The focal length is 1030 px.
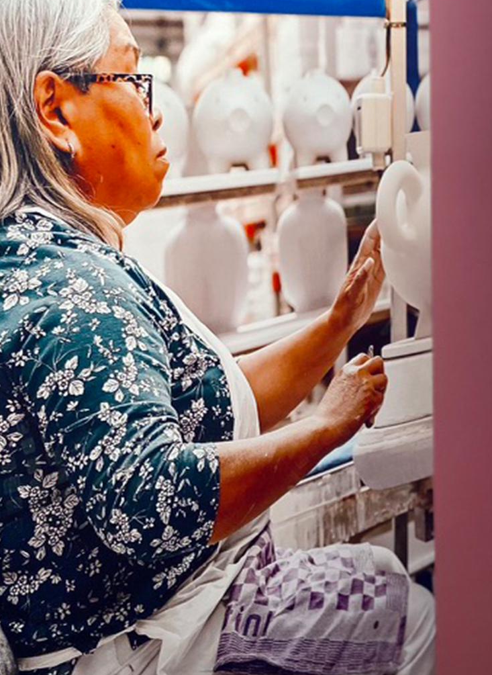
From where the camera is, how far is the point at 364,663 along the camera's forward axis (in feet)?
4.36

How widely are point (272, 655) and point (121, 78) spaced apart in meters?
0.67

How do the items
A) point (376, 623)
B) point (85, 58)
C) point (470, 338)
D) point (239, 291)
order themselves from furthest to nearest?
point (470, 338), point (376, 623), point (239, 291), point (85, 58)

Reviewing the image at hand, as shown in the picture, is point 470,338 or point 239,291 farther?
point 470,338

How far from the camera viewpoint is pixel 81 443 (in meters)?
0.94

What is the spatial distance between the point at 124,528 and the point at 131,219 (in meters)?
0.29

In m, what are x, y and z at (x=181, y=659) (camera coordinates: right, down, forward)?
(-0.07, 0.33, 1.11)

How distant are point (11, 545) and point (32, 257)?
0.84 ft

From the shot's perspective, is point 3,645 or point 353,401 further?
point 353,401

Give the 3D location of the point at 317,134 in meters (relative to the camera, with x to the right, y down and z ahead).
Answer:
(0.08, -0.23, 1.17)

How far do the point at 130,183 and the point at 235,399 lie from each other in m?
0.26

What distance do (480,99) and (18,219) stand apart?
0.91 meters

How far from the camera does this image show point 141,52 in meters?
0.98

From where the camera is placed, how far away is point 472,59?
5.12 ft

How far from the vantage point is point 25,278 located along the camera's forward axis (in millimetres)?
922

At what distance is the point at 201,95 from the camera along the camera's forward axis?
1.04 m

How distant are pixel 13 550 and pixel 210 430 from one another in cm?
24

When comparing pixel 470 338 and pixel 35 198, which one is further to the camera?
pixel 470 338

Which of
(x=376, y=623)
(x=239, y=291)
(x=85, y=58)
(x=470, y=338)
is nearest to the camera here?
(x=85, y=58)

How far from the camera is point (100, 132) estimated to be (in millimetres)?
956

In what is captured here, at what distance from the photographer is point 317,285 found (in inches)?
47.5

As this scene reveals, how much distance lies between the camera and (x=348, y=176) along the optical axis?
122 centimetres

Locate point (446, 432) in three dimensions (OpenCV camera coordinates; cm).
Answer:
(32, 15, 166)
